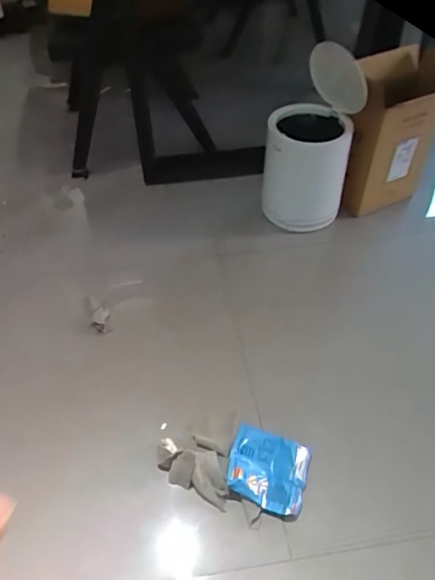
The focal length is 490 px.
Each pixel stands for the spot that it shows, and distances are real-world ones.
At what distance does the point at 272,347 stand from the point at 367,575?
32.01 inches

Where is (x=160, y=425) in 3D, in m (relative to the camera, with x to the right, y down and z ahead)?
(-0.121, 0.288, 1.039)

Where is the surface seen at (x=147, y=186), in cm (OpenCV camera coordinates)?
(-22.8, -33.7, 157.2)

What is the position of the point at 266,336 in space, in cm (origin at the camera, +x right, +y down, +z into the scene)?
(16.2, 15.2, 159.7)

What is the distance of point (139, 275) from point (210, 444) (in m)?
0.802

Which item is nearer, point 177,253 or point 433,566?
point 433,566

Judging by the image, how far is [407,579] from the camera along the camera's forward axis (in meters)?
0.833

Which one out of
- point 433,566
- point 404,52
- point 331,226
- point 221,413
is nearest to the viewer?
point 433,566

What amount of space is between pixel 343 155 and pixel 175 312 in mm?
753

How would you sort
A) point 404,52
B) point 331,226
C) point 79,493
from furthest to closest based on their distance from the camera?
1. point 331,226
2. point 404,52
3. point 79,493

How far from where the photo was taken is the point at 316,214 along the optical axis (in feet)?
4.662

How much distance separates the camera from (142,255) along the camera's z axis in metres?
1.642

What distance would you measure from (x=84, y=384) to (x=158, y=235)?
0.595 m

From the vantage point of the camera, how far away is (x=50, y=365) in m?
1.224

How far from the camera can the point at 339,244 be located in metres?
1.488

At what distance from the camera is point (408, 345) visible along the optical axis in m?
1.525

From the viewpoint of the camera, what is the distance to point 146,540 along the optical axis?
0.889 meters

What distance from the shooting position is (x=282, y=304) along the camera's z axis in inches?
61.07

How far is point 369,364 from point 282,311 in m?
0.323

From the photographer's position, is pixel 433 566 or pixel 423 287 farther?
pixel 423 287

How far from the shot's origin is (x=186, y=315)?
5.416ft

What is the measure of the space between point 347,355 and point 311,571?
80.4cm

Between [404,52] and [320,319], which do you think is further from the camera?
[320,319]
